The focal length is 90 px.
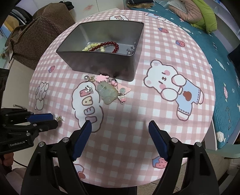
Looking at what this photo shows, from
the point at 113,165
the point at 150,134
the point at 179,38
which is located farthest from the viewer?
the point at 179,38

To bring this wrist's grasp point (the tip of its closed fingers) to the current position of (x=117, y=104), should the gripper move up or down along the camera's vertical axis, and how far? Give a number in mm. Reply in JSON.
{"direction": "up", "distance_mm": 25}

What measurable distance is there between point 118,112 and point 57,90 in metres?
0.15

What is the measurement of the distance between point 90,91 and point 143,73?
0.340 ft

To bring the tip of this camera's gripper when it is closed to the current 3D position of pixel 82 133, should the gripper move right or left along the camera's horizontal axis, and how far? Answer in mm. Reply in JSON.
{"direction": "left", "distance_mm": 40}

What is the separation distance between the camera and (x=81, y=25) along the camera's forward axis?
0.15 m

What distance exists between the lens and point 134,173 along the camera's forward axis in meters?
0.12

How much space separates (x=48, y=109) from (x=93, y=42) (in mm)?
199

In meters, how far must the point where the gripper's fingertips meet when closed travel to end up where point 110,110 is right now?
0.03

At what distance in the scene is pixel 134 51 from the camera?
100 mm

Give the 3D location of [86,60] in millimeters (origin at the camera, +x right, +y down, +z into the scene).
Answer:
(-52, -59, 130)

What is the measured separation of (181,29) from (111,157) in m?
0.40

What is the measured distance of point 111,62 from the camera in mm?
123

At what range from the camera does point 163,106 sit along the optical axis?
14.3cm

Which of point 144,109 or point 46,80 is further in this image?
point 46,80

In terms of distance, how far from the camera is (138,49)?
4.71 inches

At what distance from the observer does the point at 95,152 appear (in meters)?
0.14

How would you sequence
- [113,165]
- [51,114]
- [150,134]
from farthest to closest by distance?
[51,114]
[113,165]
[150,134]

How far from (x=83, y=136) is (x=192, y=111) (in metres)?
0.18

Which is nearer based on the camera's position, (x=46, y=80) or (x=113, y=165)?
(x=113, y=165)

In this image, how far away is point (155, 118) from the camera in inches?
5.51

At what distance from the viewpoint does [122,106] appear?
15.2 cm

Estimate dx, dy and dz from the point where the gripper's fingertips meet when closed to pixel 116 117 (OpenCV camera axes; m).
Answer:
(-0.006, -0.005, 0.019)

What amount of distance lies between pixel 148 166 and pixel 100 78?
0.586ft

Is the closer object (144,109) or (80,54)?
(80,54)

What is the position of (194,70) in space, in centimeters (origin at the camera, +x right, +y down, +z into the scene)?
(16.9, -6.1, 15.3)

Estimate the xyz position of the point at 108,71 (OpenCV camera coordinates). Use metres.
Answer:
(-0.019, -0.044, 0.150)
